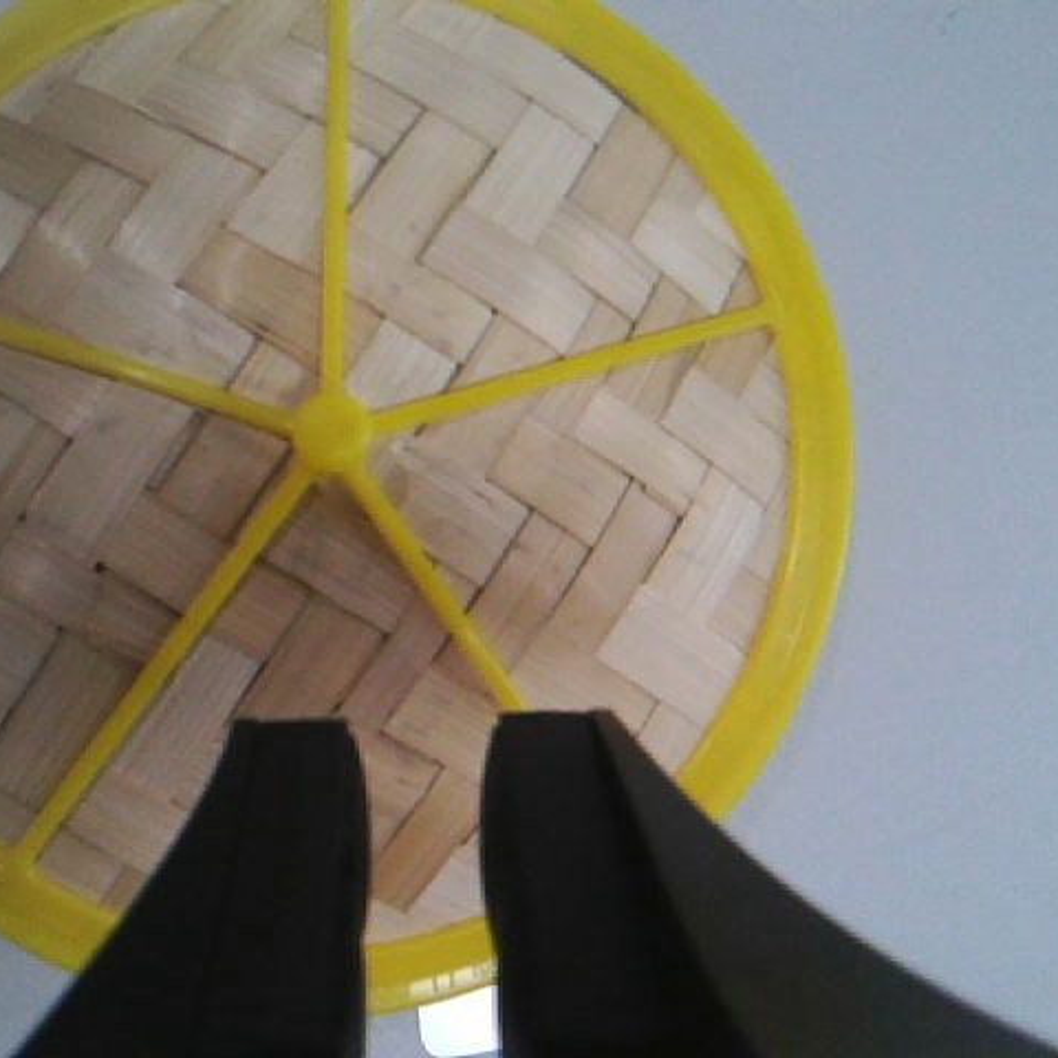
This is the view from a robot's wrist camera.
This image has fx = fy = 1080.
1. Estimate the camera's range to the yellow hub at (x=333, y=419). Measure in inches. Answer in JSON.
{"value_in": 7.8}
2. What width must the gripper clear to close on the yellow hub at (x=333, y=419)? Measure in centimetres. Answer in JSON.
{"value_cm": 1.4}
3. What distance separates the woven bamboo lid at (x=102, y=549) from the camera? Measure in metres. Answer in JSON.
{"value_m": 0.198}
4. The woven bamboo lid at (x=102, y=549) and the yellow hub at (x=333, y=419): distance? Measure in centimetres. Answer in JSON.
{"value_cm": 4.8}
